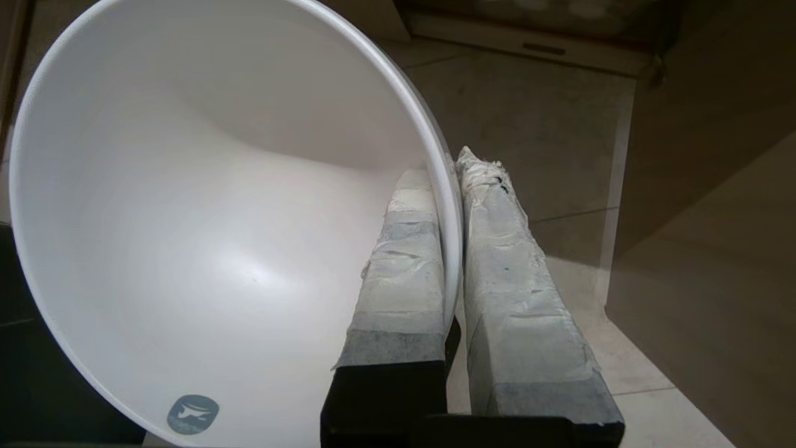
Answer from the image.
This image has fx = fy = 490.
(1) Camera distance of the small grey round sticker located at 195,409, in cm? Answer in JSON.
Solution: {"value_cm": 13.5}
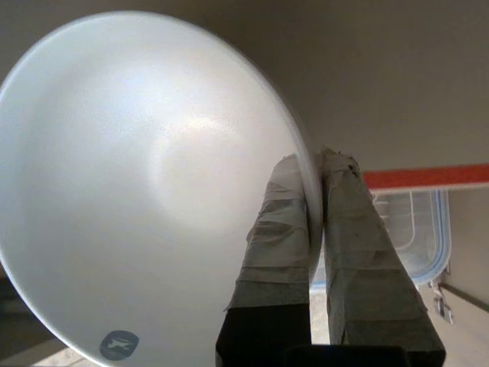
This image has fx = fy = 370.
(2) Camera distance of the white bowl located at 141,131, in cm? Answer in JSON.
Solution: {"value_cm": 15.4}
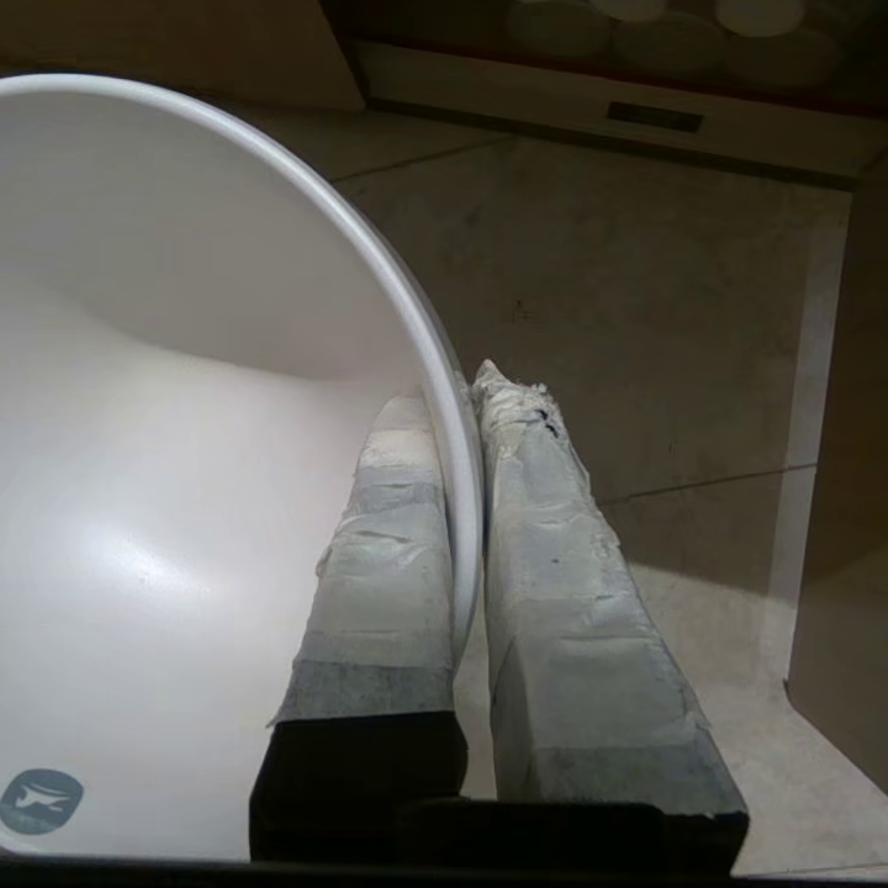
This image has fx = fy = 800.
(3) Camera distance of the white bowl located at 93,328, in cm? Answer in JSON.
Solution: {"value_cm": 15.1}
